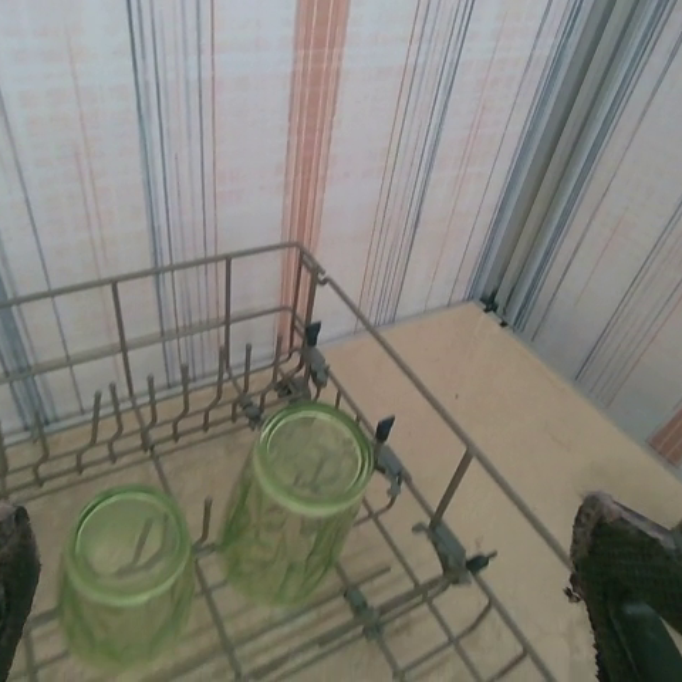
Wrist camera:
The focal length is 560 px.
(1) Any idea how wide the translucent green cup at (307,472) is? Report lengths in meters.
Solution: Roughly 0.062 m.
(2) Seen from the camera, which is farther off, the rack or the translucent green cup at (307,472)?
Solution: The rack.
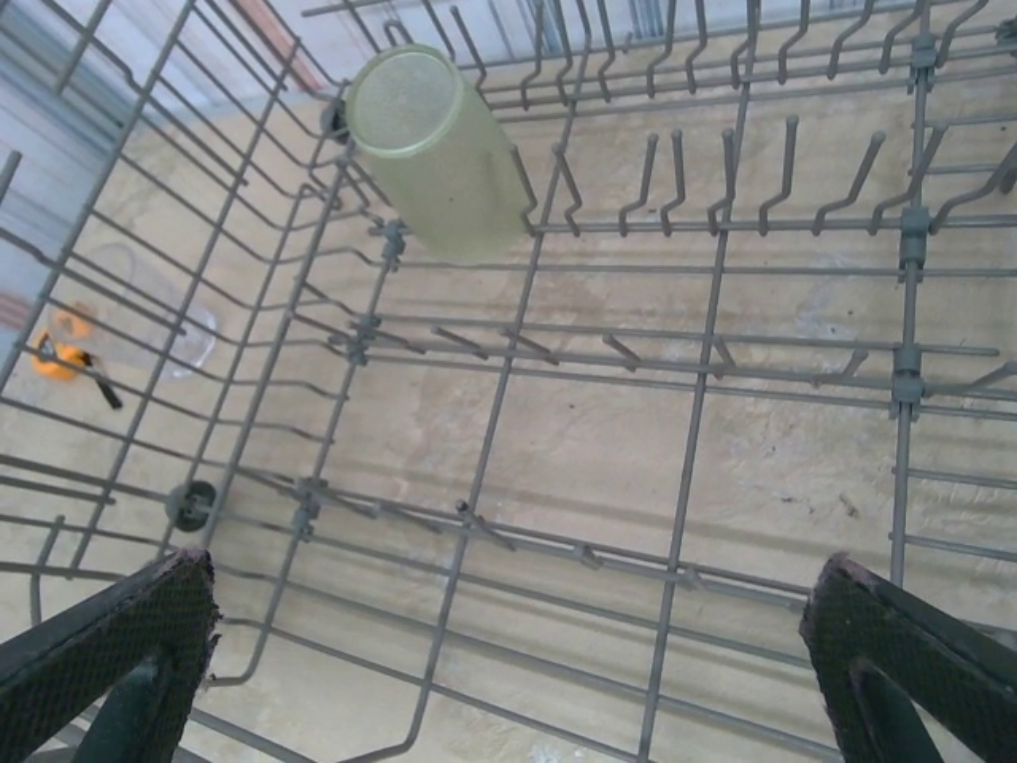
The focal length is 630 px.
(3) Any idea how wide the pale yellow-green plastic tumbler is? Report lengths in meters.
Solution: Roughly 0.065 m.
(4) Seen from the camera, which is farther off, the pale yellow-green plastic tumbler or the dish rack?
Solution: The dish rack.
